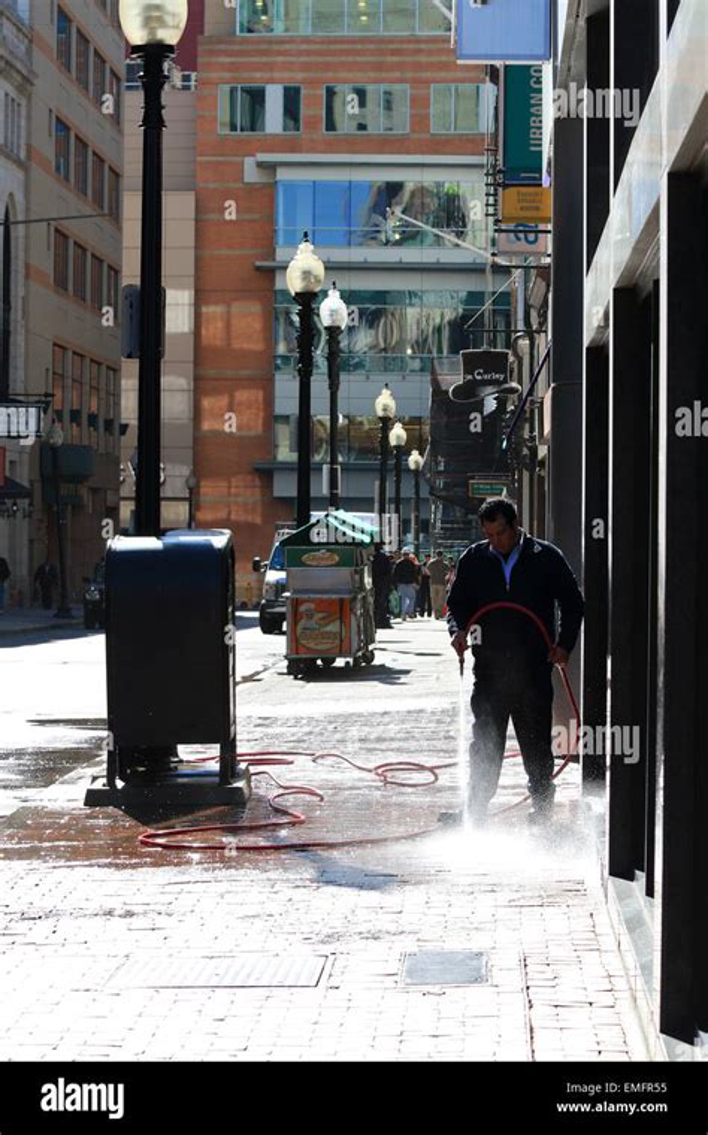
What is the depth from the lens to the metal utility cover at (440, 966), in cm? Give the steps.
Edges: (403, 968), (488, 968)
Physical size parallel to the image plane ≈ 31.4 cm
Size in the image = 488 - 403 = 85 px
Focal length ≈ 2020 px
Distance from the camera = focal length · physical size / size in the image = 2020 · 31.4 / 85 = 746.2 cm
